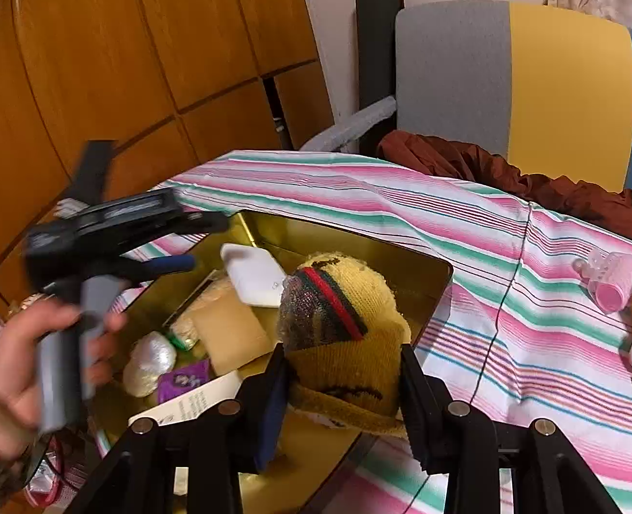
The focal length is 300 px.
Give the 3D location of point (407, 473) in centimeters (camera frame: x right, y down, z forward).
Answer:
(5.6, 14.0, 14.8)

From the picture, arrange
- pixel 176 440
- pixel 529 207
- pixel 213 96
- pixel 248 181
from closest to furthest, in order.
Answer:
1. pixel 176 440
2. pixel 529 207
3. pixel 248 181
4. pixel 213 96

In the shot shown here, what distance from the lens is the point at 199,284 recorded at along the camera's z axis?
0.328 meters

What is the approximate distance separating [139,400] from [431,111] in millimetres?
978

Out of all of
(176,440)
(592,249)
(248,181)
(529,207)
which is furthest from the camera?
(248,181)

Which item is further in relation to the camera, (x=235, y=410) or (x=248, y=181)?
(x=248, y=181)

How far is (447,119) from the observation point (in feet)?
2.544

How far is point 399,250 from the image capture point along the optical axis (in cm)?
23.7

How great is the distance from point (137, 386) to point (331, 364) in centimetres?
23.8

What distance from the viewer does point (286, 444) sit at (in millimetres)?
188

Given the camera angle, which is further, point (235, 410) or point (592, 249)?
point (592, 249)

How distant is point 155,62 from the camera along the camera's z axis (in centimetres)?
68.1

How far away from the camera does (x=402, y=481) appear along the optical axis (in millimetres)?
145

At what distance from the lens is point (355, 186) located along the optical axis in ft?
1.396

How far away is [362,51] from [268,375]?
1.174 m

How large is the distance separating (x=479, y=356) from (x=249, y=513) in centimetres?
21.0

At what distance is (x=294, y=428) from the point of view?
19.6cm

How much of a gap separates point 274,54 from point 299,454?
128.5cm

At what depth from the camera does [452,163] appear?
46.4cm

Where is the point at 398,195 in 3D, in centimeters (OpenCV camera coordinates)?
(10.9, -8.3, 38.2)

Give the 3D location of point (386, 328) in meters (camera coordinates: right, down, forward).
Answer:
(0.025, 0.025, 0.103)

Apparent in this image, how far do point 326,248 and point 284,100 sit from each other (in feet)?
3.423
